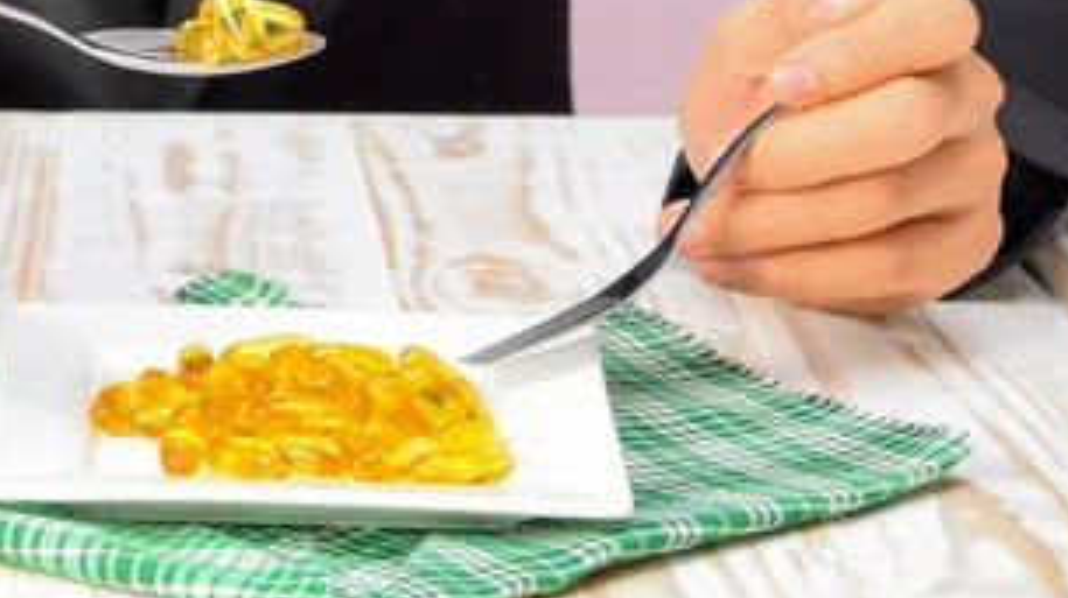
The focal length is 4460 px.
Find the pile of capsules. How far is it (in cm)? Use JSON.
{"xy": [309, 414], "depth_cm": 113.0}
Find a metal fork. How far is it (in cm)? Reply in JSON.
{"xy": [698, 201], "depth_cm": 122.4}
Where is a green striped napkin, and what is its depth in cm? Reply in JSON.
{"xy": [302, 578], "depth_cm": 106.1}
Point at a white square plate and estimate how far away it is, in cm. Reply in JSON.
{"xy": [138, 491], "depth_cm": 109.0}
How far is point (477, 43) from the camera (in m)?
1.710
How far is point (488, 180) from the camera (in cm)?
140.0
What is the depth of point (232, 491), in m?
1.088
